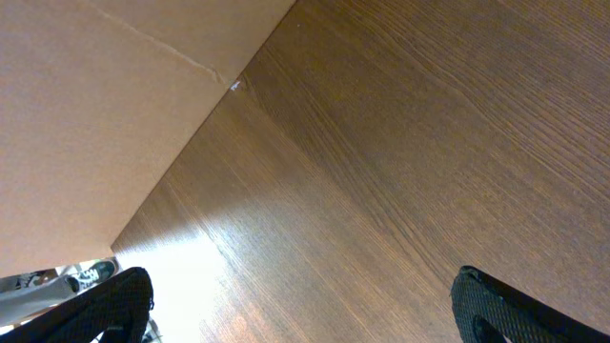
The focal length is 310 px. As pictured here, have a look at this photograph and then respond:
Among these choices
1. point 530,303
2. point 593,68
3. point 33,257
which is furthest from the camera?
point 33,257

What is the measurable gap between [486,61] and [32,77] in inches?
18.19

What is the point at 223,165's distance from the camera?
475mm

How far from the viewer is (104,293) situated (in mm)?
74

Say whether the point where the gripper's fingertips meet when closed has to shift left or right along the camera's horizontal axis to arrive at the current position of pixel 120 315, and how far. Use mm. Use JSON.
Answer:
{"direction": "left", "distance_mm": 47}

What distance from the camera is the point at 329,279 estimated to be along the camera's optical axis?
40.1 centimetres

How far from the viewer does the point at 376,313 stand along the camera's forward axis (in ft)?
1.229

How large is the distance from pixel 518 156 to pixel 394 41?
19.6cm

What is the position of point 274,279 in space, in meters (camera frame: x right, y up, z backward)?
(-0.045, -0.150, -0.432)

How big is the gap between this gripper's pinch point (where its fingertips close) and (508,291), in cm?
5.5

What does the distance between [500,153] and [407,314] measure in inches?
8.30

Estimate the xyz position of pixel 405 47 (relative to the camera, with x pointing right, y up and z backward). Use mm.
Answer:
(122, 154, -380)

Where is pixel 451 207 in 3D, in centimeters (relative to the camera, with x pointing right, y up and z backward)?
(16.4, -4.0, -35.0)

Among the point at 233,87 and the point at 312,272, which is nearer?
the point at 312,272

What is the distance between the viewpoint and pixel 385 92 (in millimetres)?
386

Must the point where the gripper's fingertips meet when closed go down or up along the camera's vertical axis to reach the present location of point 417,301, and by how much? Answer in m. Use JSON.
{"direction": "down", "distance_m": 0.116}

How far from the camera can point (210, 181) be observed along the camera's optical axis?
48.4 centimetres

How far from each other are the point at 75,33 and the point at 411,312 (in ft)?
1.486

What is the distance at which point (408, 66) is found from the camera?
37.7 cm

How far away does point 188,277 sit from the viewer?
492 mm

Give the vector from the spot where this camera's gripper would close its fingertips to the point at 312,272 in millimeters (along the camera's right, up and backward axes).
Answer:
(9, -99, -315)

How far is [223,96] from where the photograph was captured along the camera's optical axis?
1.584 feet

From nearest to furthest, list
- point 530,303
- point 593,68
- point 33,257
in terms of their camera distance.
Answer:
point 530,303 < point 593,68 < point 33,257

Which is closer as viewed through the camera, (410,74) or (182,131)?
(410,74)

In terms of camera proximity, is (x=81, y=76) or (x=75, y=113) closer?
(x=81, y=76)

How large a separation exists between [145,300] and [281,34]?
1.410 feet

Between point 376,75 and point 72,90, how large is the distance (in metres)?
0.341
